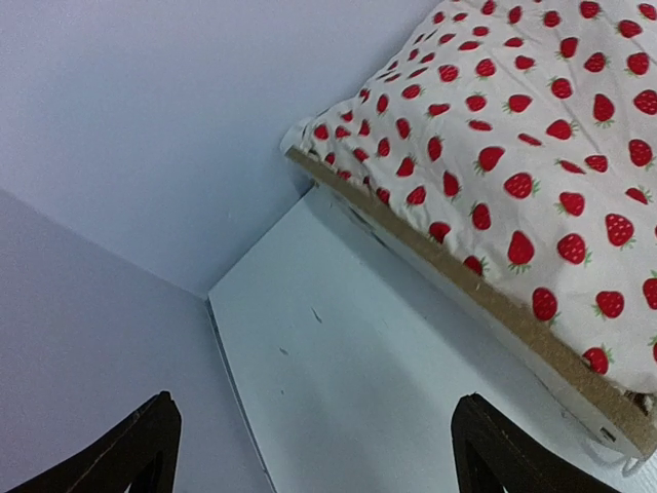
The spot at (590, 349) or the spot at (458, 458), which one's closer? spot at (458, 458)
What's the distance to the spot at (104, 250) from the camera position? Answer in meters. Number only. 0.462
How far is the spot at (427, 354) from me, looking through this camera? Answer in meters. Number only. 0.319
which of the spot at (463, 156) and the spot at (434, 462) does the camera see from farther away spot at (434, 462)
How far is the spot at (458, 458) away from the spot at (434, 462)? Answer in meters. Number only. 0.234
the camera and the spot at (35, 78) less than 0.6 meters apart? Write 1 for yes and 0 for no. 1
